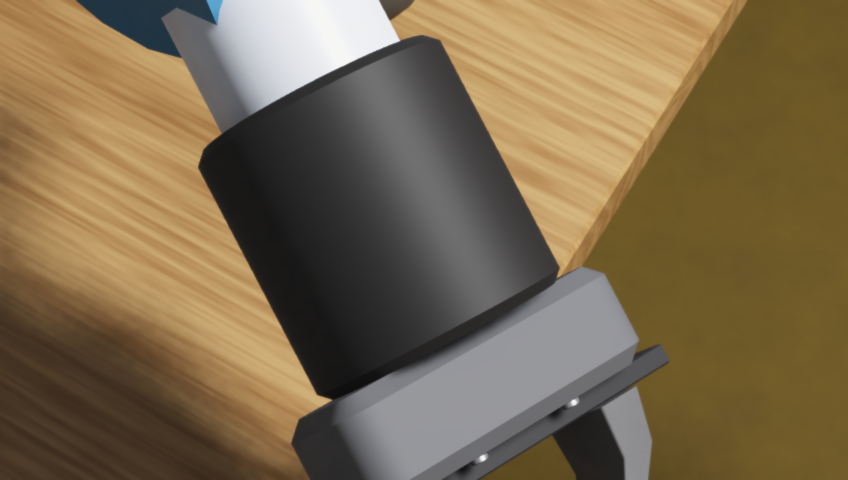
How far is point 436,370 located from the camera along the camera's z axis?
519mm

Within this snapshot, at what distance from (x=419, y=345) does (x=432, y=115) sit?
5.9cm

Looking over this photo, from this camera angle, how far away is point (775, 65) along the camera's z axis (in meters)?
1.580

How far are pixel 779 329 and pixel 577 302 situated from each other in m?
0.957

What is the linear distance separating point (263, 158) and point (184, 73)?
0.222 m

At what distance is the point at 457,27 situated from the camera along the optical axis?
73.8cm

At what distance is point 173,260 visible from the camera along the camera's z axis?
2.279ft

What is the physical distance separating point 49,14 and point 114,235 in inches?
3.74

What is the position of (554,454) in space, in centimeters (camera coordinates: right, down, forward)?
(9.2, 15.1, 143.3)

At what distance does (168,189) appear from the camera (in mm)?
707

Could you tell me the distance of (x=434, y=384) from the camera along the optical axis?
518 millimetres

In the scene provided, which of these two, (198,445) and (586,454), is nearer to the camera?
(586,454)

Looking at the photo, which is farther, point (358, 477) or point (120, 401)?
point (120, 401)

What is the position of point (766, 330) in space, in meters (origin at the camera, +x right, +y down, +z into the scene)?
(0.249, 0.066, 1.478)

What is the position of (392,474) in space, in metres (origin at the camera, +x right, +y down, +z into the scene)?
(-0.008, 0.058, 0.506)

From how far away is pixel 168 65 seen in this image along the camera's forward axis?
730mm

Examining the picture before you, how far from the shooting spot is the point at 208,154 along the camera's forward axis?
528mm

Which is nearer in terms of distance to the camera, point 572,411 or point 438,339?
point 438,339

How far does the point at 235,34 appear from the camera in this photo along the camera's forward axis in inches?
20.56

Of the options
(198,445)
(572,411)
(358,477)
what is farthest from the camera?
(198,445)

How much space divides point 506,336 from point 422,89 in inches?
2.70

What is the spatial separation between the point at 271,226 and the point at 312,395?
16.2 centimetres

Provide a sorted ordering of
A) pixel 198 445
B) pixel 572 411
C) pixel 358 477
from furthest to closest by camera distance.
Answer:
pixel 198 445 → pixel 572 411 → pixel 358 477
